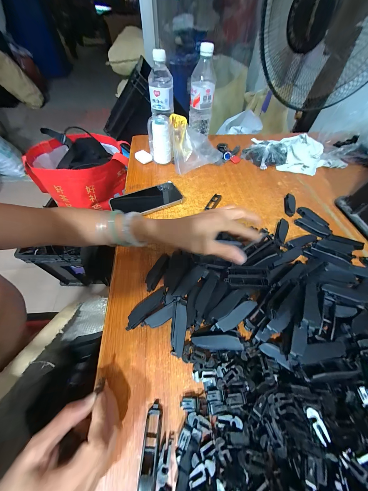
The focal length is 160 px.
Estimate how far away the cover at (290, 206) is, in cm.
40.2
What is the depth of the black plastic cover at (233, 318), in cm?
22.9
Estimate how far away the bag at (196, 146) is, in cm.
49.2
